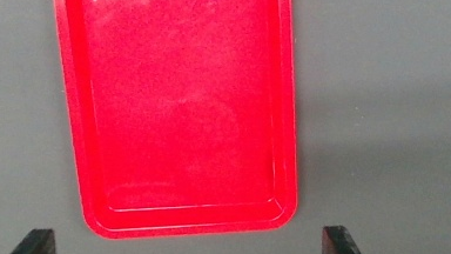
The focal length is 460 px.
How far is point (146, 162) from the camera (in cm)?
57.4
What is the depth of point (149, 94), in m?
0.56
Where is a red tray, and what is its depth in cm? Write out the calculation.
Pixel: (175, 47)
Opposite edges: (69, 105), (293, 88)
Size in pixels = √((293 − 69)² + (105 − 88)²) = 225 px
Real size ≈ 26.5 cm
Depth = focal length × real size / size in pixels = 460 × 26.5 / 225 = 54.2 cm
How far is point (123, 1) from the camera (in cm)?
53.3
